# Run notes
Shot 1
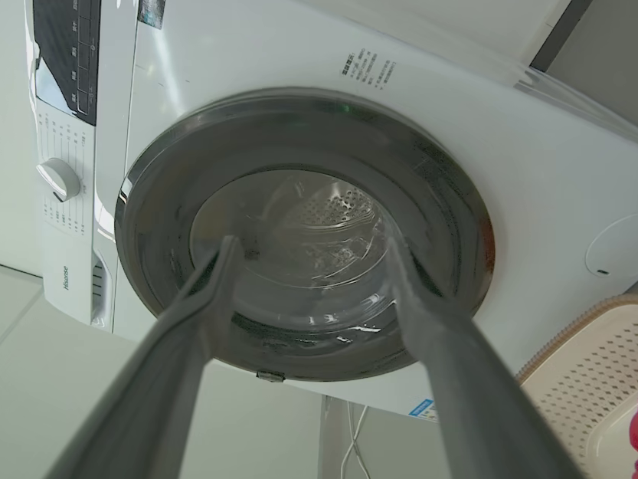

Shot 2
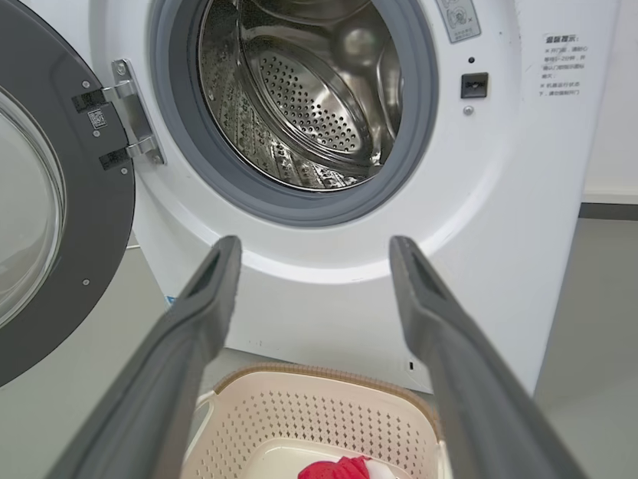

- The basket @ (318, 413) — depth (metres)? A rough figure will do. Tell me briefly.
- Roughly 0.55 m from the viewpoint.
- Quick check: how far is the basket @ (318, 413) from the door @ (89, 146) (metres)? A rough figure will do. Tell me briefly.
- About 0.47 m.
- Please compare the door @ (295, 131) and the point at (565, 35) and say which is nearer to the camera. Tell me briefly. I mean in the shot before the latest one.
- Closer: the door @ (295, 131)
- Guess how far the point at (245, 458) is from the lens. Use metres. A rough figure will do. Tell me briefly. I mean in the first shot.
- 1.32 m, roughly.
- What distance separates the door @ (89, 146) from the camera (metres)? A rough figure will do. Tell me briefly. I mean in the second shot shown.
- Depth: 0.44 m.
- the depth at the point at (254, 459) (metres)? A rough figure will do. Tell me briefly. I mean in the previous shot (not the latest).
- Estimated at 1.32 m.
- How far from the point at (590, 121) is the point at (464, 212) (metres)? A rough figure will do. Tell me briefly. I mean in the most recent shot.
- Straight line: 0.14 m.
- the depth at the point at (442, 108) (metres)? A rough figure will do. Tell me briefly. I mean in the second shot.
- 0.37 m, roughly.
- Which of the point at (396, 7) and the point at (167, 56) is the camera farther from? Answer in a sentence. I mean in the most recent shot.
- The point at (167, 56) is the farther one.
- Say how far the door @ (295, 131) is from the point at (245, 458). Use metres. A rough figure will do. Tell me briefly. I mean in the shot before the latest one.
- ~1.30 m
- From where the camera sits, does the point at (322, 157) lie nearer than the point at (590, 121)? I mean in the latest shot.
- no
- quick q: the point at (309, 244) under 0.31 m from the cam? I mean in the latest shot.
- no
